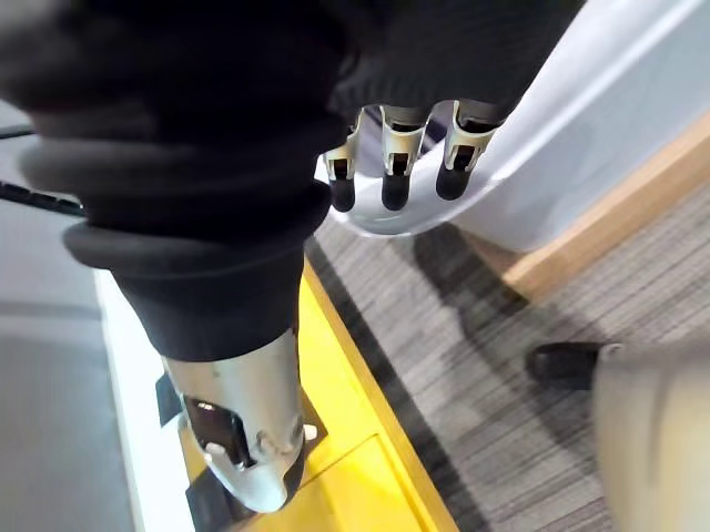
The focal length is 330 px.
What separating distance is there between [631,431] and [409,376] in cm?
47.8

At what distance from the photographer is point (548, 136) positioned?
147mm

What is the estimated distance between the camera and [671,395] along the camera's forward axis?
19.3cm

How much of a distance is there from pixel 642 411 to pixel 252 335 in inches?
10.46

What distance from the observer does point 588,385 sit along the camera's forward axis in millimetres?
505

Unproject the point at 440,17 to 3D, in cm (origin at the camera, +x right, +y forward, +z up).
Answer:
(1.4, 5.2, 4.0)

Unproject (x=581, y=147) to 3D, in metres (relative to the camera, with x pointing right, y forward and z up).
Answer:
(0.173, 0.248, 0.094)

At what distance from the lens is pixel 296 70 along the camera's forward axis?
47 mm

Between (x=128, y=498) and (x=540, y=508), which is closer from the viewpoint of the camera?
(x=540, y=508)

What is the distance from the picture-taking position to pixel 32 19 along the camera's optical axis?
0.038 metres

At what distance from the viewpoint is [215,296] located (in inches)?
2.17

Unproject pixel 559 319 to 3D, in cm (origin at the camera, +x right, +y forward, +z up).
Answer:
(34.4, 54.6, -7.1)

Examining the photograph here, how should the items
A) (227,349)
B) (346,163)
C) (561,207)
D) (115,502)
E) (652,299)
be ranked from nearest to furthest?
(227,349)
(346,163)
(561,207)
(652,299)
(115,502)

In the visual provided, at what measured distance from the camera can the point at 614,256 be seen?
0.517 metres

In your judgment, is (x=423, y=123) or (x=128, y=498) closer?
(x=423, y=123)

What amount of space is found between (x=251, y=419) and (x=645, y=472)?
0.250 meters

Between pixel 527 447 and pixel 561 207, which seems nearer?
pixel 561 207

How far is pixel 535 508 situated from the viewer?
0.524 m

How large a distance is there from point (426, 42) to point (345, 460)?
530mm

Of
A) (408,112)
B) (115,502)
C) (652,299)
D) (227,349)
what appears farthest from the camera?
(115,502)

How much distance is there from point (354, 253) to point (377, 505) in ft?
1.687

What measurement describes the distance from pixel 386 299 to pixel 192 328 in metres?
0.692

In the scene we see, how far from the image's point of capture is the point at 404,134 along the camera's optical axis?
0.134 metres
